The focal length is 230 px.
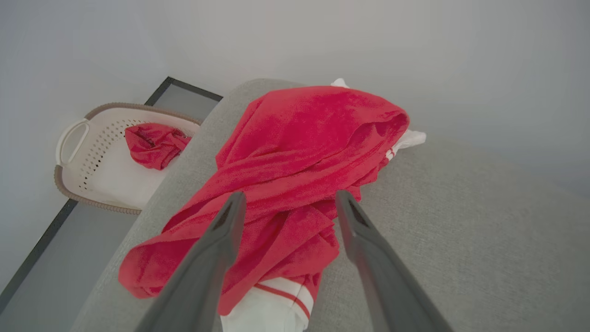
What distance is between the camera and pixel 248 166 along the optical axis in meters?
0.19

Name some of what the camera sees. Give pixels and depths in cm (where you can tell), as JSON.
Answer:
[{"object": "small red cloth", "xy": [154, 145]}, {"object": "garment", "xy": [303, 139], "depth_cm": 20.8}, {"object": "white perforated basket", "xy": [92, 174]}]

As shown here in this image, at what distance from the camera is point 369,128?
213 mm

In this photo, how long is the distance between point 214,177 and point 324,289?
0.14 metres

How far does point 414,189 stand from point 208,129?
0.26 meters

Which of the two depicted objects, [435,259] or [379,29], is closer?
[435,259]

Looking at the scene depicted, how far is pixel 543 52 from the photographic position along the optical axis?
288mm

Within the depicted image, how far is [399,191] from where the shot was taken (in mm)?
248

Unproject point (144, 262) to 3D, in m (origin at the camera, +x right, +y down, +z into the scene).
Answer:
(-0.111, 0.077, 0.164)

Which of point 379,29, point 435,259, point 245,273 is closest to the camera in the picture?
point 245,273

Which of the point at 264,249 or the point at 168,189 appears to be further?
the point at 168,189

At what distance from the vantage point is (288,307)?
0.16 meters

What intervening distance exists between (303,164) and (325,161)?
2.0 cm

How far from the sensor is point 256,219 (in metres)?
0.17

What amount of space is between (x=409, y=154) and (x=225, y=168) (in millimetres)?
214

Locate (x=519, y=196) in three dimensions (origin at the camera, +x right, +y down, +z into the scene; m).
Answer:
(0.269, 0.044, 0.258)

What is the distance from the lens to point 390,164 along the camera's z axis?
0.861 feet

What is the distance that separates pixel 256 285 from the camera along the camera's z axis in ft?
0.56
